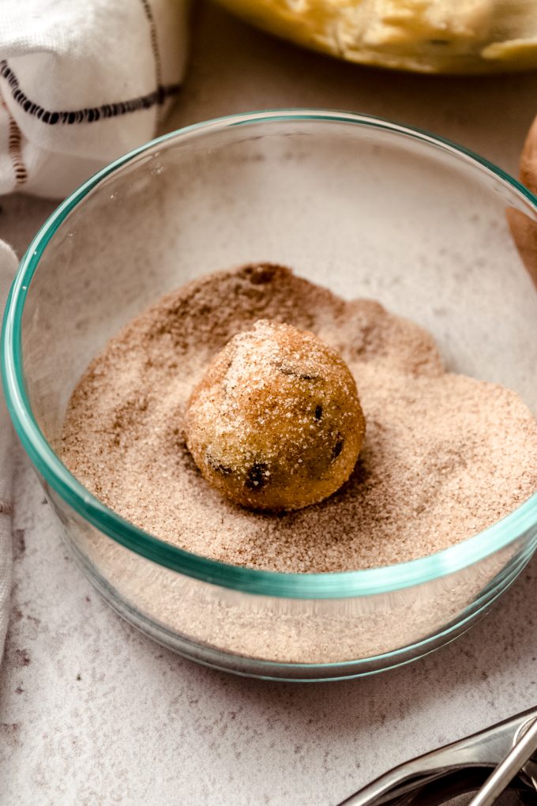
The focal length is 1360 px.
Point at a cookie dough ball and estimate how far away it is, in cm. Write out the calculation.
Pixel: (276, 419)
Edges: (272, 510), (280, 324)
Span in pixels = √((280 − 272)² + (510 − 324)²) = 186 px
Actual span ≈ 4.5 cm
Depth = focal length × actual span / span in pixels = 1360 × 4.5 / 186 = 32.9 cm
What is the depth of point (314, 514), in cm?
33.9
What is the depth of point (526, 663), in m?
0.340
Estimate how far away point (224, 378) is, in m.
0.337
